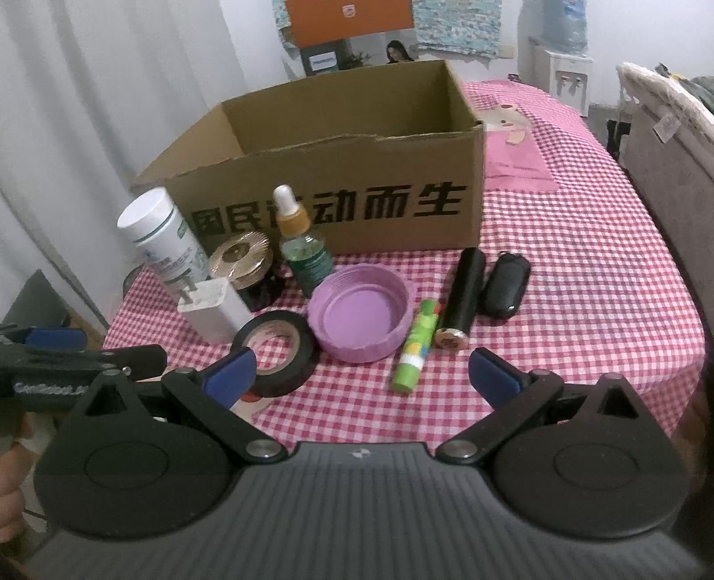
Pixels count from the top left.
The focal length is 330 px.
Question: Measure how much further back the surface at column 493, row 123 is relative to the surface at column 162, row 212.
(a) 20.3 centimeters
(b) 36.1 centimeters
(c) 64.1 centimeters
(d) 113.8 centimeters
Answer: (a)

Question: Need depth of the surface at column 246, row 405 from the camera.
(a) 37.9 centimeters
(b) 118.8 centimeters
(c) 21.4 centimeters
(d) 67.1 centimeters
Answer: (c)

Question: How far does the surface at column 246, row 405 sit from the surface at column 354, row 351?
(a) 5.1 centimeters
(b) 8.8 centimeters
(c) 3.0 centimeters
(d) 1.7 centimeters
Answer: (b)

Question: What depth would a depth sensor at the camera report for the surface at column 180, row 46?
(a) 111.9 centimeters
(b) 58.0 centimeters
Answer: (a)

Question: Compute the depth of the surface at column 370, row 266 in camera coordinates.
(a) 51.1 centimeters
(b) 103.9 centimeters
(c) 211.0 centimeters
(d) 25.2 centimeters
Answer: (d)

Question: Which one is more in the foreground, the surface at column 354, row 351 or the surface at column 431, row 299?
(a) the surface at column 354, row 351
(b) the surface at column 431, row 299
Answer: (a)

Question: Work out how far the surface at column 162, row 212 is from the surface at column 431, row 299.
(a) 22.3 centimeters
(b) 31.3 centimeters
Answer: (a)

